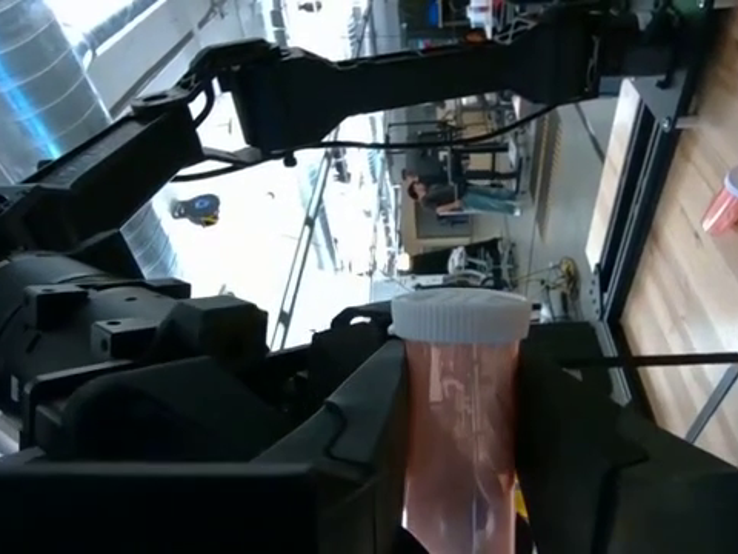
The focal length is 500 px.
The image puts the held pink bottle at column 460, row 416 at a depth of 3.4 in.
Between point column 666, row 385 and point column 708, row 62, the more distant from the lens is point column 666, row 385.
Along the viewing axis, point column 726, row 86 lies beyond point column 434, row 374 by 10.9 in.
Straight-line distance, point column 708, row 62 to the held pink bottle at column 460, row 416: 18.0 in.
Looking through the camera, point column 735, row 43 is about 13.9 in away.
